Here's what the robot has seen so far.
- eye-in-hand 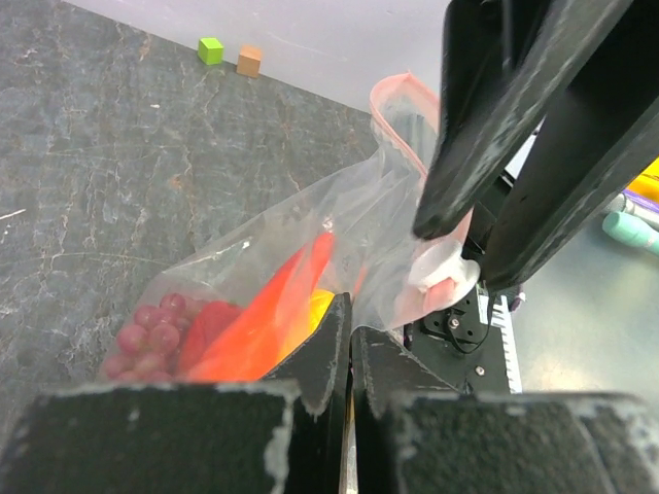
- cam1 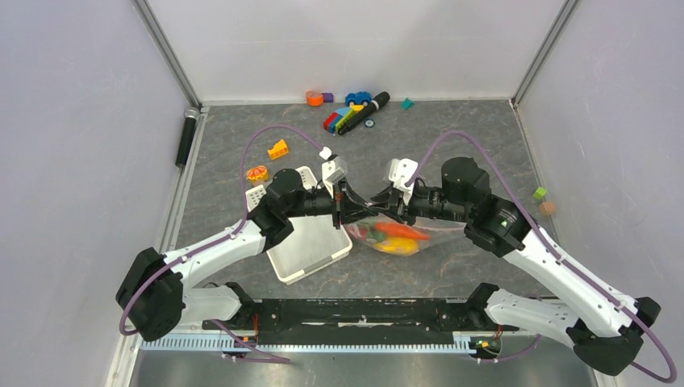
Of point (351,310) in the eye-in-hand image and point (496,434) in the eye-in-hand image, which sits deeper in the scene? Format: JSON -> {"estimate": "point (351,310) in the eye-in-hand image"}
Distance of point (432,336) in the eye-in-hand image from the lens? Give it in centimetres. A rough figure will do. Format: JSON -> {"estimate_cm": 46}
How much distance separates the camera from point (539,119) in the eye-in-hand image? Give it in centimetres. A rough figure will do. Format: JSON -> {"estimate_cm": 8}
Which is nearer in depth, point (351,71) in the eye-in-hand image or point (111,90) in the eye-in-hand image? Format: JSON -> {"estimate": "point (111,90) in the eye-in-hand image"}
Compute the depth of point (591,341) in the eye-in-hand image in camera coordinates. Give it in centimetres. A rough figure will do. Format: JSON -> {"estimate_cm": 52}
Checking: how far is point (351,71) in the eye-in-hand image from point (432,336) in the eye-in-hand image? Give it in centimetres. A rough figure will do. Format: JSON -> {"estimate_cm": 43}
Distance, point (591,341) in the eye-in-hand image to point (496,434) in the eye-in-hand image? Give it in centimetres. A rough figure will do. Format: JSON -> {"estimate_cm": 59}
